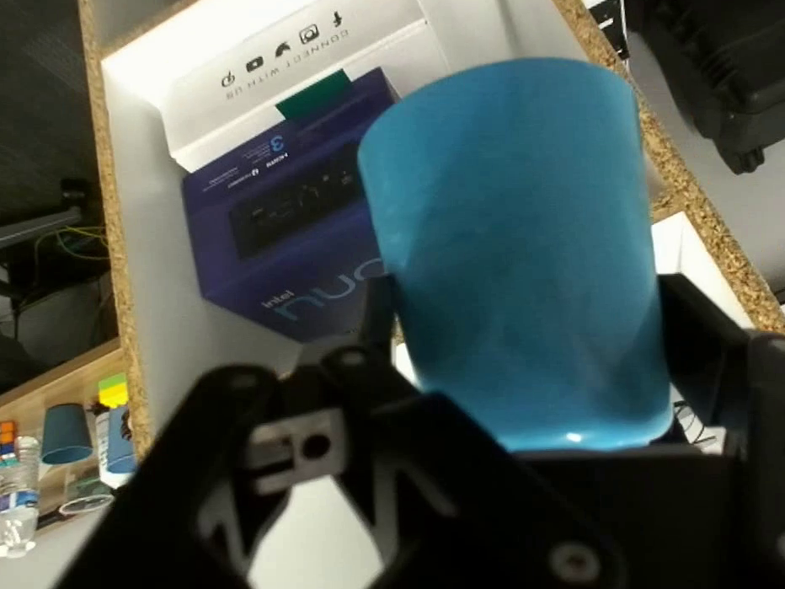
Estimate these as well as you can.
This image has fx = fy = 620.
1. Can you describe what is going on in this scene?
A black gripper is holding a blue cup up close to the camera. Behind it is a white-lined compartment with rough particleboard edges and a dark blue Intel NUC box inside. At the lower left, a clear bottle, more cups and other small items sit together.
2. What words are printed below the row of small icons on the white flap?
CONNECT WITH US
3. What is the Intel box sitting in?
The Intel box is in a white compartment with particleboard edges.
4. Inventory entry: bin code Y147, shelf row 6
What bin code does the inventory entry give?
The bin code is Y147.
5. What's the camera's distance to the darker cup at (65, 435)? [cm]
The camera is 100.5 centimetres from the darker cup at (65, 435).
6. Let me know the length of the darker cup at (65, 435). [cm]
9.8 centimetres, roughly.
